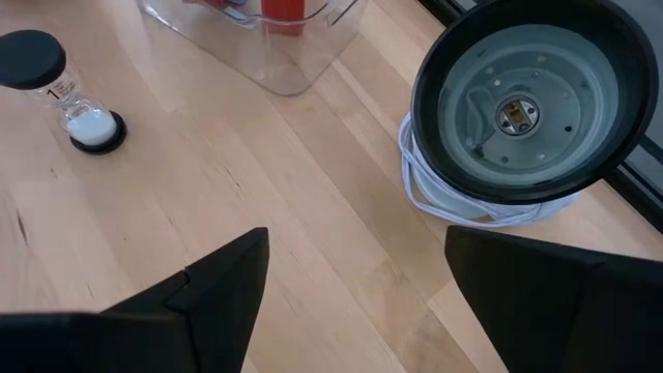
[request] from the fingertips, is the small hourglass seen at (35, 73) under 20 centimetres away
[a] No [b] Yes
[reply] a
